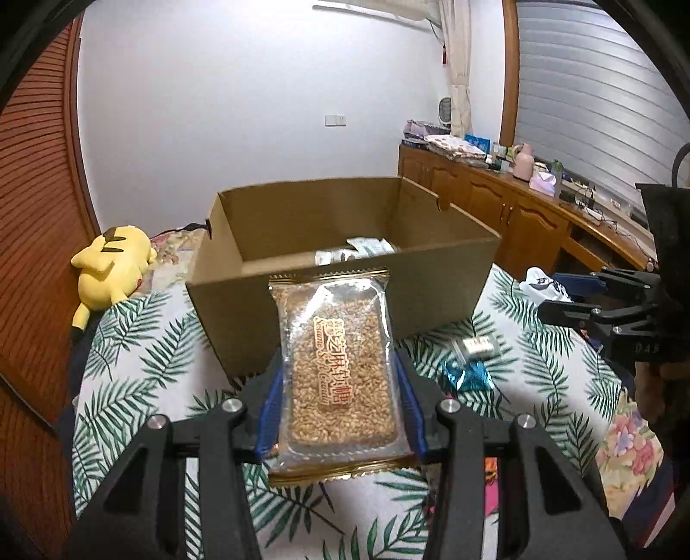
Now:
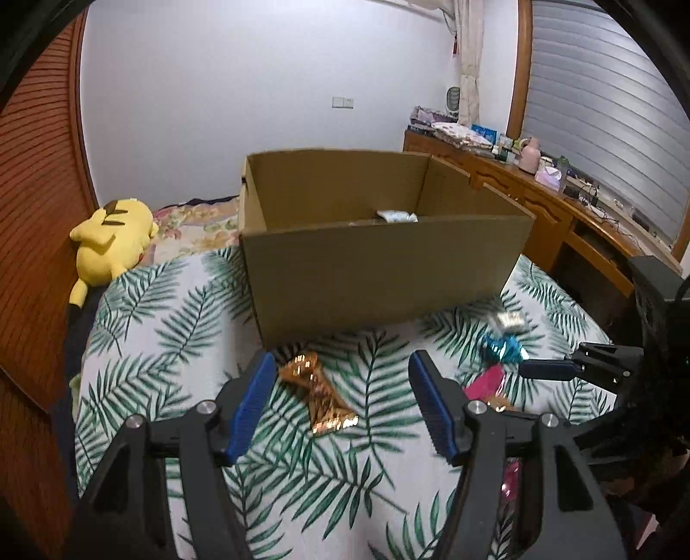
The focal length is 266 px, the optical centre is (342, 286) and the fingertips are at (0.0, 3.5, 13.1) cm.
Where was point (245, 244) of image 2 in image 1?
[194, 292]
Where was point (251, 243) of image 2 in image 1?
[200, 290]
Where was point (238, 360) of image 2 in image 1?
[206, 386]
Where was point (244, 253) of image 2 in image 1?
[192, 299]
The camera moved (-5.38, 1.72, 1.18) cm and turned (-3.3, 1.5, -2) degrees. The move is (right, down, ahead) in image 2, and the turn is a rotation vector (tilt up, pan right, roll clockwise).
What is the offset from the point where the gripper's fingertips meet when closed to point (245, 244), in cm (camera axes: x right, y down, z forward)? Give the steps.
Match in image 1: (194, 292)
Lens distortion: too large to triangulate
Estimated depth ≈ 15.7 cm
Right of the camera ≈ -6.1 cm
Down from the camera ≈ -2.6 cm
From the fingertips = (right, down, depth) - fingertips = (-6.1, -2.6, 15.7) - (0.0, 3.5, 13.1) = (-6.1, -6.1, 2.6) cm
If I closed now, would that point be between the fingertips? no
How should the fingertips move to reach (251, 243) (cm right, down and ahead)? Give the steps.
Match in image 1: (200, 290)
Lens distortion: too large to triangulate
Estimated depth ≈ 15.7 cm
Right of the camera ≈ -5.7 cm
Down from the camera ≈ -2.7 cm
From the fingertips = (right, down, depth) - fingertips = (-5.7, -2.7, 15.7) - (0.0, 3.5, 13.1) = (-5.7, -6.2, 2.6) cm
If I closed now, would that point be between the fingertips? no
